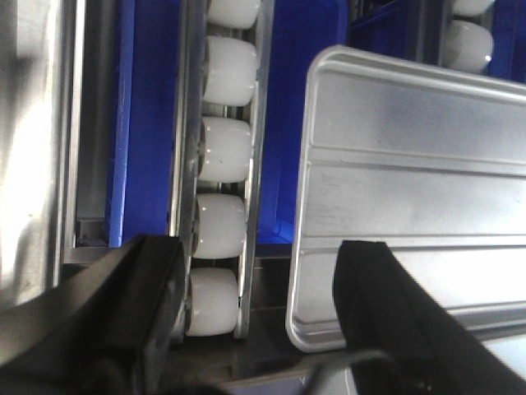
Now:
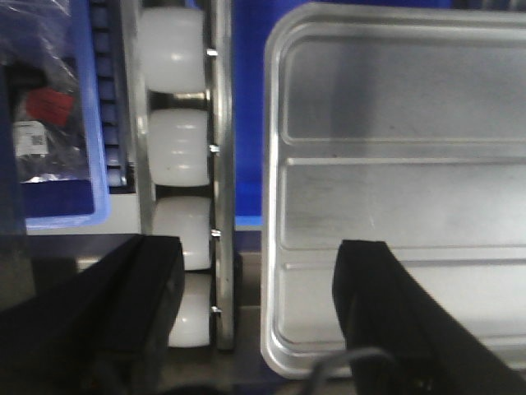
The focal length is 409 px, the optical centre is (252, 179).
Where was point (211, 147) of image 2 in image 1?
[248, 152]
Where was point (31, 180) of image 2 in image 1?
out of view
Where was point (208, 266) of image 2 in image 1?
[239, 253]
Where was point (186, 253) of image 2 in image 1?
[225, 239]
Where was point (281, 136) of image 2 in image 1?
[309, 143]
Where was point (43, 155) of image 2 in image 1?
out of view
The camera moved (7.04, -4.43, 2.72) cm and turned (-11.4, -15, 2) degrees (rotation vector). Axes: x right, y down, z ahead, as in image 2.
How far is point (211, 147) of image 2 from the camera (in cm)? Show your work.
In image 1: (248, 152)
Lens distortion: small
Corrected for the turn = (248, 152) rotated by (11.4, 15, -2) degrees = (357, 63)
Disparity in x = 357 − 211 = 146 px
Pixels from centre = 357 − 252 = 105 px
Depth = (focal length × move right − pixels from centre × move ahead) ÷ disparity = (409 × 7.04 − 105 × 2.72) ÷ 146 = (2879.36 − 285.6) ÷ 146 = 2593.76 ÷ 146 = 17.8 cm
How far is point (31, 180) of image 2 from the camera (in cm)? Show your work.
In image 1: out of view, so can't triangulate
Depth ≈ 65.5 cm
